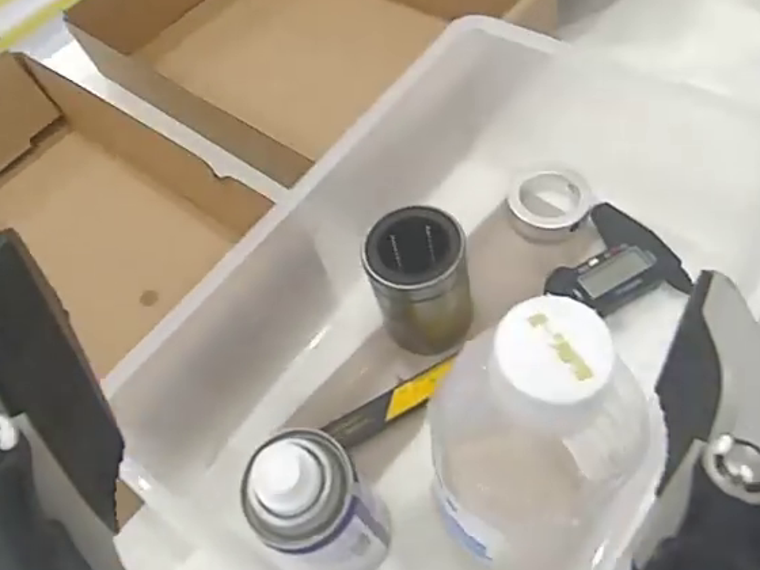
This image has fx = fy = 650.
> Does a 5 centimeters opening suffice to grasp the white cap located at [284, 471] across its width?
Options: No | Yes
Yes
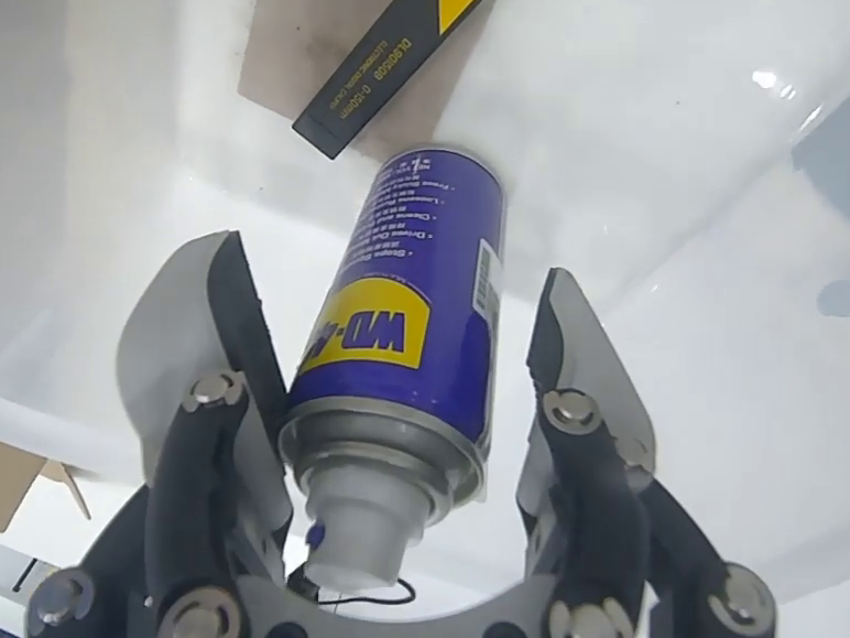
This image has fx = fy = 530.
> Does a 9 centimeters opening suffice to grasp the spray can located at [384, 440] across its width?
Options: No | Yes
Yes
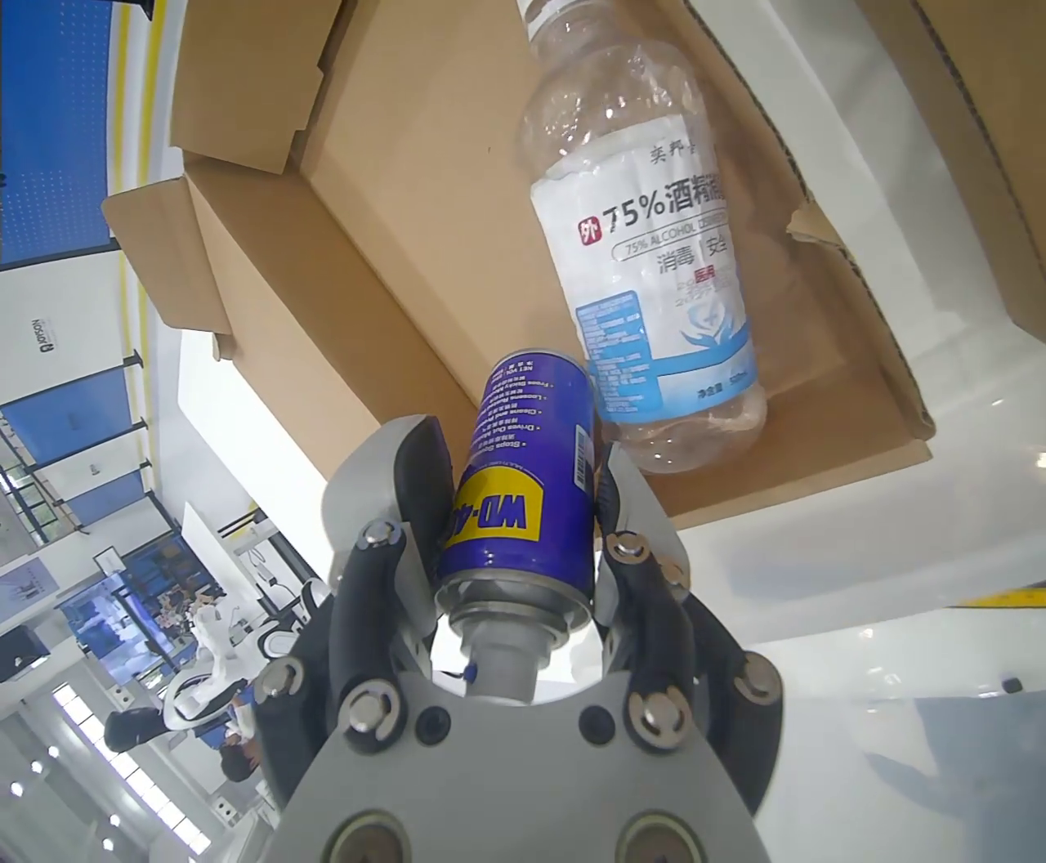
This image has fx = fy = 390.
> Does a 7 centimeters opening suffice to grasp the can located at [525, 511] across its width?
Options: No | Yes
Yes
